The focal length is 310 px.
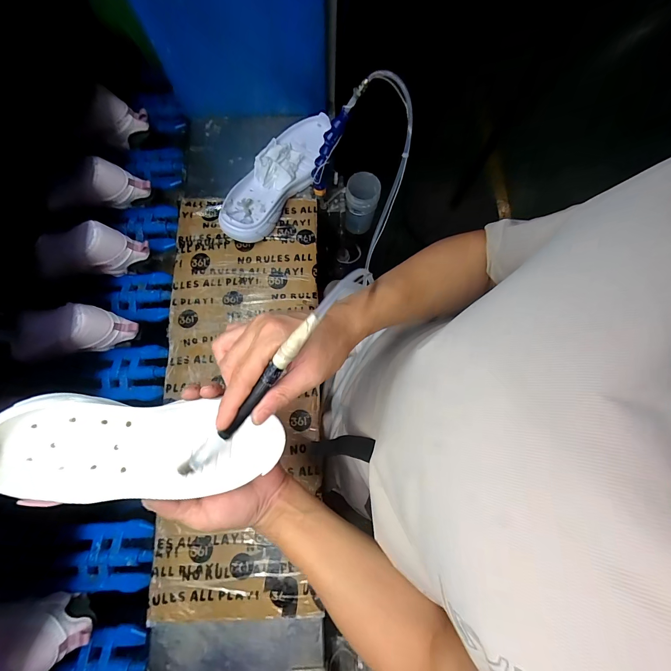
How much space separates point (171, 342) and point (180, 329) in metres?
0.026

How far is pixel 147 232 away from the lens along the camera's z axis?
1.948ft

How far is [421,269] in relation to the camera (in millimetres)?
338

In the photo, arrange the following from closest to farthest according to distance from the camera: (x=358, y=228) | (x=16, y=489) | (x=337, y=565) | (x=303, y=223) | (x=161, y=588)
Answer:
(x=16, y=489) → (x=337, y=565) → (x=161, y=588) → (x=303, y=223) → (x=358, y=228)

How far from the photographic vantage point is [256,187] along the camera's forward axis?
55.9 cm

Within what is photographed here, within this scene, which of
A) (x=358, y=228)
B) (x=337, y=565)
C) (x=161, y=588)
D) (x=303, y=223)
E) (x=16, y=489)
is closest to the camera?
(x=16, y=489)

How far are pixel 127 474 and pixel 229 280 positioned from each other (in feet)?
1.135

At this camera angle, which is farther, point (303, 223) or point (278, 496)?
point (303, 223)

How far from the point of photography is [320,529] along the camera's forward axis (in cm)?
33.8

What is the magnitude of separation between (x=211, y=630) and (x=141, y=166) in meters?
0.809

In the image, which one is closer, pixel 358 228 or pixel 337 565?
pixel 337 565

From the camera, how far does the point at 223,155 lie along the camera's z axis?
611mm

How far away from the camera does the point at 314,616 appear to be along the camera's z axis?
435 millimetres

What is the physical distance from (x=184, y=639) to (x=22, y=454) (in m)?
0.369

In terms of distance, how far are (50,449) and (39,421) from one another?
0.079 ft

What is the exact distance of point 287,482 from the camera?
34.4 centimetres

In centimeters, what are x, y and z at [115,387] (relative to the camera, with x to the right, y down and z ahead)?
(-37.1, 8.8, 52.9)

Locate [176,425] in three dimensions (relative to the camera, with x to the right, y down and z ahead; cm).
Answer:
(-14.7, 8.4, 29.0)

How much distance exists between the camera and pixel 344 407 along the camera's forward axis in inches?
19.65

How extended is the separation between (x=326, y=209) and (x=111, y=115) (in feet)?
1.418

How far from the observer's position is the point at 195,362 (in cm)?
50.7

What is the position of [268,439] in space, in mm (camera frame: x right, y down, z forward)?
(-67, 104, 314)

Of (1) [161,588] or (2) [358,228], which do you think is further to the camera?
(2) [358,228]
